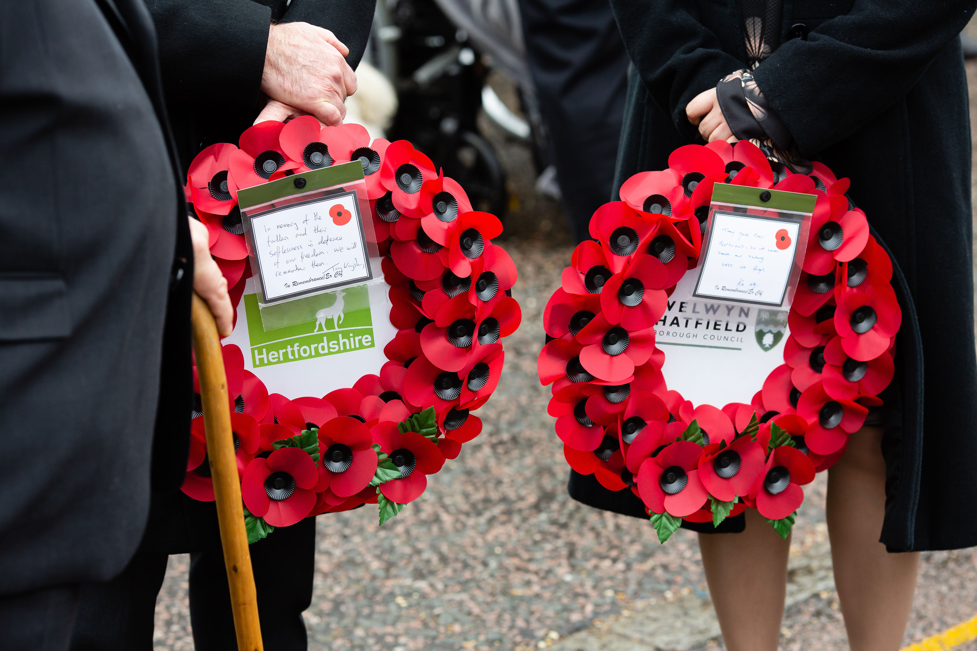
Operator: Checking: how far is the green tag strip near (294, 188) from my camera right now? I need it in metres.
Robot: Roughly 1.49 metres.
Operator: camera to the poppy wreath near (420, 353) distance pls
I need it in metres.
Robot: It's about 1.56 metres away.
Operator: Tell me the distance from the viewpoint to pixel (778, 117). I need it in metres.
Robot: Close to 1.64 metres.
Operator: Give me the range from the camera to the plastic card sleeve near (309, 236). I need it in metres.
Robot: Approximately 1.49 metres.
Operator: What is the depth value of pixel (924, 134)? I need it in metres.
Robot: Depth: 1.67 metres.
Operator: Guess how far pixel (270, 408) is from the lens. I need it in metres.
Robot: Pixel (270, 408) sits about 1.53 metres away.
